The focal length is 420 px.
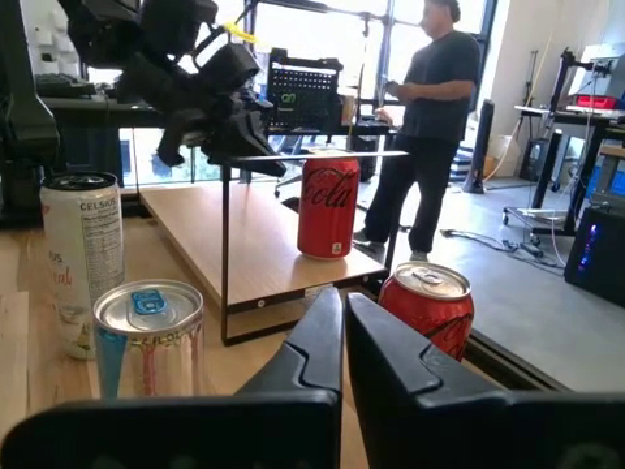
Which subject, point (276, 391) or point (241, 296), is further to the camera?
point (241, 296)

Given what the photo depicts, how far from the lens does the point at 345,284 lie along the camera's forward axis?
0.46 metres

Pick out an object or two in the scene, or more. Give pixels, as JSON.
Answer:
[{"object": "shelf", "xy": [229, 231]}]

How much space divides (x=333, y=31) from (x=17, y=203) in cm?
329.5

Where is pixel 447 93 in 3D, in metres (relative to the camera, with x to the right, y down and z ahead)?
(0.694, -0.729, 2.176)

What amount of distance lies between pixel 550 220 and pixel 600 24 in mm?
2813

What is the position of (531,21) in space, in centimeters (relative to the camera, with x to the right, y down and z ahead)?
(232.1, -225.6, 444.6)

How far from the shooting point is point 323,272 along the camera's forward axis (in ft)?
1.53

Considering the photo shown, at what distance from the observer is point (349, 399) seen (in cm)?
9.1

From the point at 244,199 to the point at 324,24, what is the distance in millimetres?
3159

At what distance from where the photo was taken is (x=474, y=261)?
2.88 meters

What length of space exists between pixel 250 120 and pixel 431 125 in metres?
2.01

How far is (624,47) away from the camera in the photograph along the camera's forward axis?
284.9 centimetres

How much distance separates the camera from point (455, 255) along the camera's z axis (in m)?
2.96

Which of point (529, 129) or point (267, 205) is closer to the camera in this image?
point (267, 205)

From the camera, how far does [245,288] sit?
0.42 metres

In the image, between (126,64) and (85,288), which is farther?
(126,64)

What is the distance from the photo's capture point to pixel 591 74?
303.9 cm
